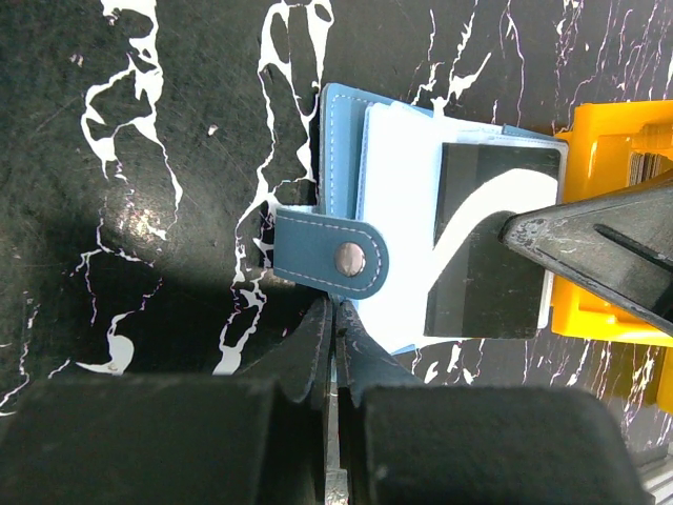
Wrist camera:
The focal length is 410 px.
- What's the range from the camera to the spot at pixel <343, 17> (centimeters)? Number only.
= 14.2
- What's the range from the camera to the spot at pixel <80, 83> (centimeters)? Number only.
= 9.9
- What's the range from the camera to the spot at pixel <184, 211> (centimeters)? Number only.
= 11.8
